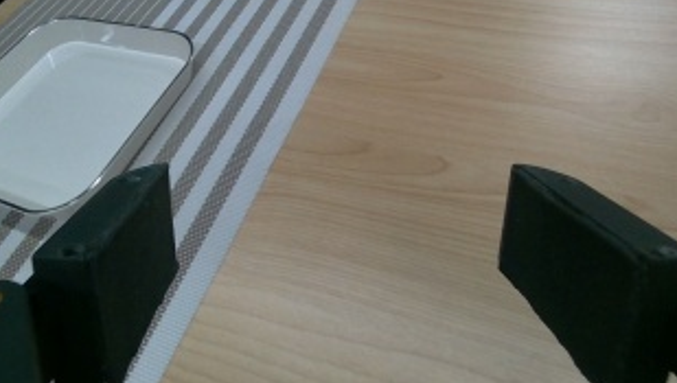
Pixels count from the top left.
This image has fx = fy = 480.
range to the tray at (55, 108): 31.1 cm
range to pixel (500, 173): 24.2 cm
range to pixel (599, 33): 28.8 cm
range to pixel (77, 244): 6.4 cm
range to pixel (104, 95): 31.2 cm
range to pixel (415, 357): 19.8 cm
